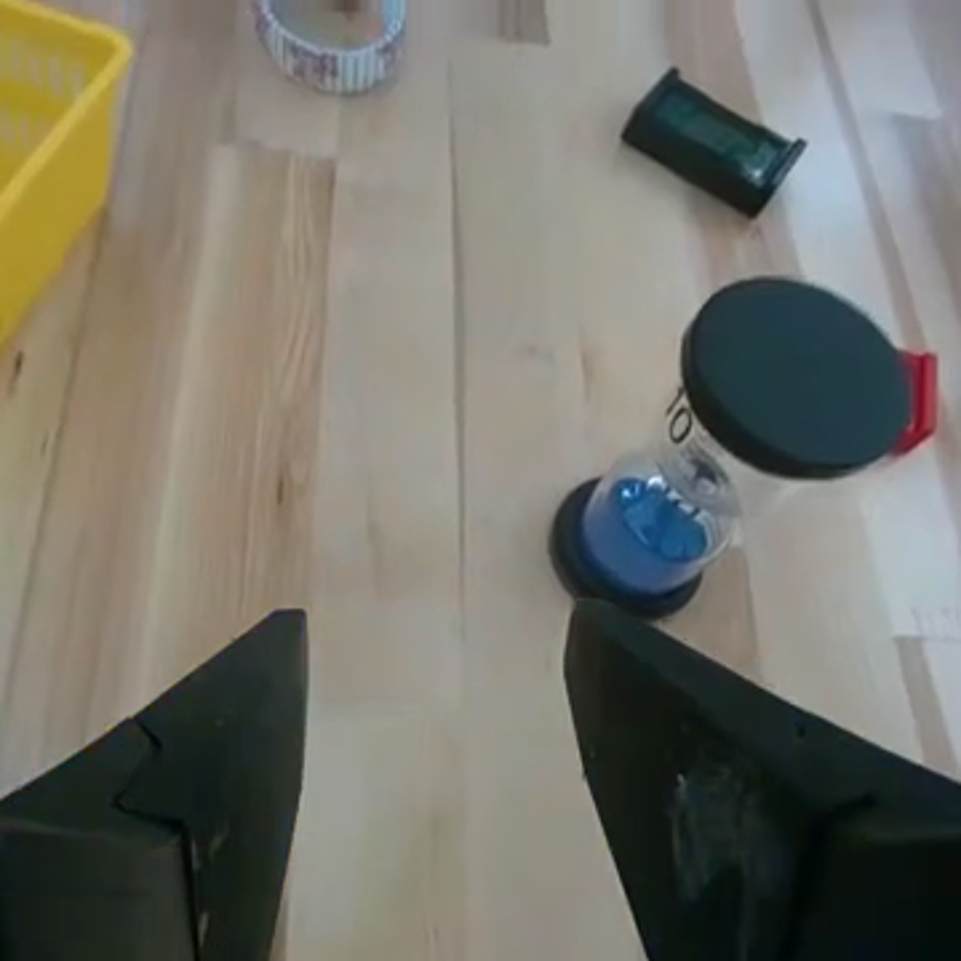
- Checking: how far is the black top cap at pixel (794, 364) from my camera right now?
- 175 mm
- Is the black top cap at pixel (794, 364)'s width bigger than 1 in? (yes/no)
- yes
